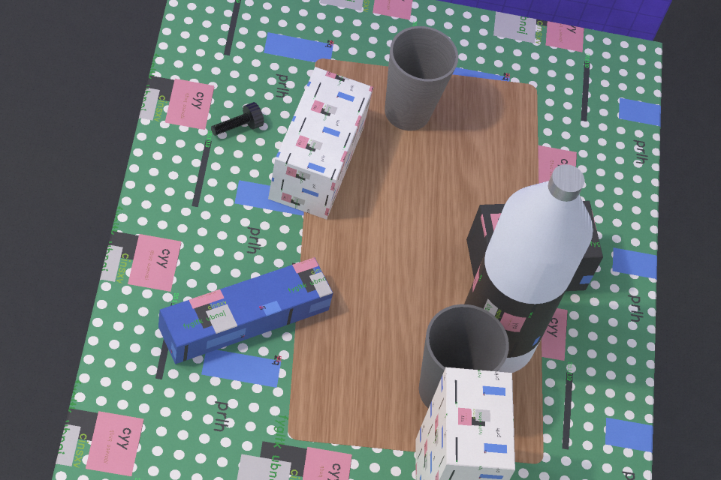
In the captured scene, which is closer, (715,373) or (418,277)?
(418,277)

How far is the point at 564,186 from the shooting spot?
1.448 meters

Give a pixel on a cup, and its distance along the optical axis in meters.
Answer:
(461, 345), 1.652 meters

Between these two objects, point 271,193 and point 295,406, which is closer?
point 295,406

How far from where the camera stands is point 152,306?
1678 mm

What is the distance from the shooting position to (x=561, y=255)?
1.494 meters

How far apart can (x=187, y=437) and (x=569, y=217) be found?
1.460 feet

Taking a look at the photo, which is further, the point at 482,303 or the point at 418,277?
the point at 418,277

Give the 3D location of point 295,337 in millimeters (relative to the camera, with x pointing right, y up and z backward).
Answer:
(-68, -102, -1682)

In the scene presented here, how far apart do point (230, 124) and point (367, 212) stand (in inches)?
7.13

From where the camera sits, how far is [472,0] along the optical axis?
2.046 meters

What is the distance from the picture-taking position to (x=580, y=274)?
5.674 feet

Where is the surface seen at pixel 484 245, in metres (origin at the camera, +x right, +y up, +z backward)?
(0.131, -0.006, -1.701)

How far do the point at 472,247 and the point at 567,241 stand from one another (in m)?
0.270

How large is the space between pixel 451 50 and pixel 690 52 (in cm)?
117.8

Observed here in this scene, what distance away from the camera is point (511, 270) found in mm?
1528

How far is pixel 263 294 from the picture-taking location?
5.440ft

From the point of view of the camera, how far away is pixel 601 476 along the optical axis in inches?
64.96
